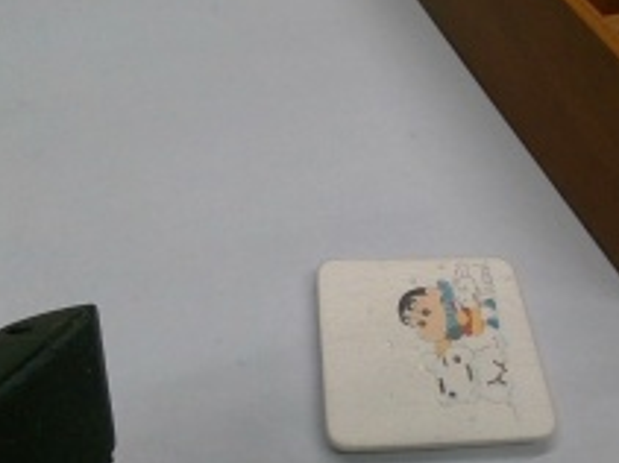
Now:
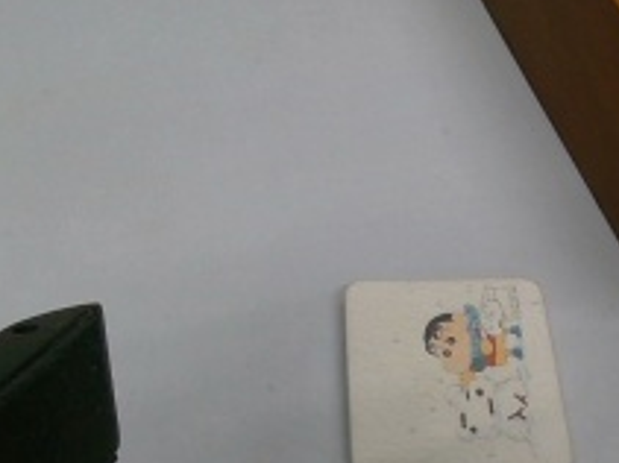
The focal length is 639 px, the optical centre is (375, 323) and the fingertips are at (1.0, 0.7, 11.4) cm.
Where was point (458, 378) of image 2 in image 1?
[434, 346]
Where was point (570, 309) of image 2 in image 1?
[544, 289]
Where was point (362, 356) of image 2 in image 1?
[336, 327]
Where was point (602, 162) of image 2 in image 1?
[563, 153]
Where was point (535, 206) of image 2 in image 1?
[502, 198]
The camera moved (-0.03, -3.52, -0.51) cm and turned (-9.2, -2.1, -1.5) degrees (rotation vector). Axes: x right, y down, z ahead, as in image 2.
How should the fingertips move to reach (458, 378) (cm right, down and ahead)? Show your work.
In image 1: (434, 346)
Lens distortion: small
With the camera's turn undone = (434, 346) rotated by (9.2, 2.1, 1.5) degrees = (459, 245)
Shift in y = 245 - 378 = -133 px
Pixels from centre = 245 - 323 = -78 px
Depth = (focal length * move down - pixels from centre * move ahead) / shift = (639 * (-3.52) - (-78) * (-0.51)) / (-133) = (-2249.28 - 39.78) / (-133) = -2289.06 / (-133) = 17.2 cm
Right of the camera = (x - centre x) * depth / focal length = (458 - 375) * 17.2 / 639 = 2.2 cm
Down from the camera = (y - centre y) * depth / focal length = (378 - 323) * 17.2 / 639 = 1.5 cm
From the fingertips = (right, down, depth) - fingertips = (2.2, 1.5, 17.2) - (1.0, 0.7, 11.4) = (1.2, 0.8, 5.8) cm
Would the fingertips close on that exact spot? no
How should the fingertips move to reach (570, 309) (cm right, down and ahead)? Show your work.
In image 1: (544, 289)
Lens distortion: small
With the camera's turn undone = (544, 289) rotated by (9.2, 2.1, 1.5) degrees = (576, 188)
Shift in y = 188 - 309 = -121 px
Pixels from centre = 188 - 323 = -135 px
Depth = (focal length * move down - pixels from centre * move ahead) / shift = (639 * (-3.52) - (-135) * (-0.51)) / (-121) = (-2249.28 - 68.85) / (-121) = -2318.13 / (-121) = 19.2 cm
Right of the camera = (x - centre x) * depth / focal length = (570 - 375) * 19.2 / 639 = 5.9 cm
Down from the camera = (y - centre y) * depth / focal length = (309 - 323) * 19.2 / 639 = -0.4 cm
From the fingertips = (right, down, depth) - fingertips = (5.9, -0.4, 19.2) - (1.0, 0.7, 11.4) = (4.9, -1.1, 7.8) cm
Would the fingertips close on that exact spot? no
